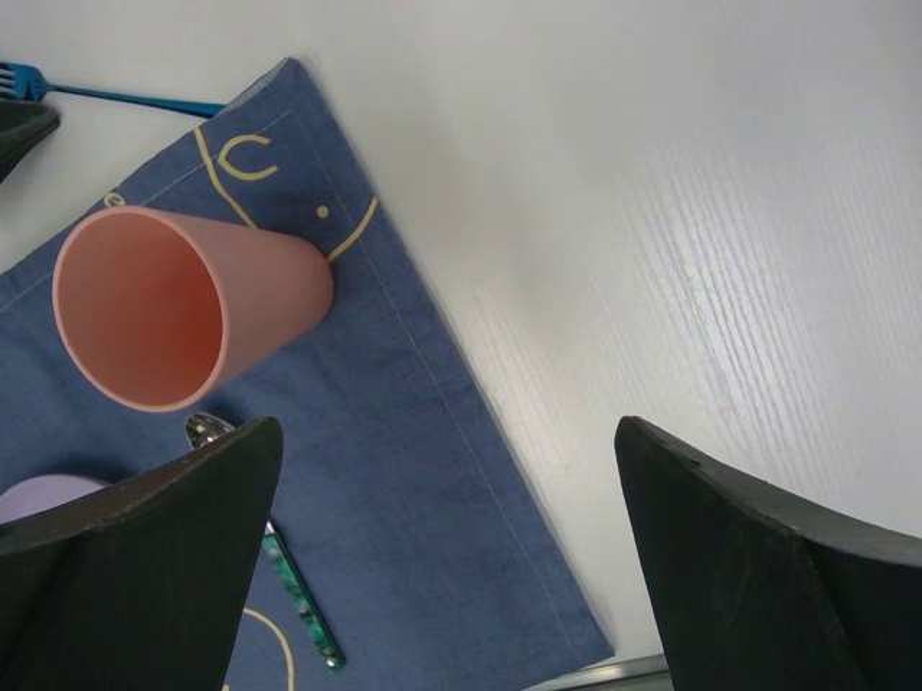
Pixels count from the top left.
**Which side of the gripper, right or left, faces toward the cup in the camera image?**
Left.

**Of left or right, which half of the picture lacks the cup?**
Right.

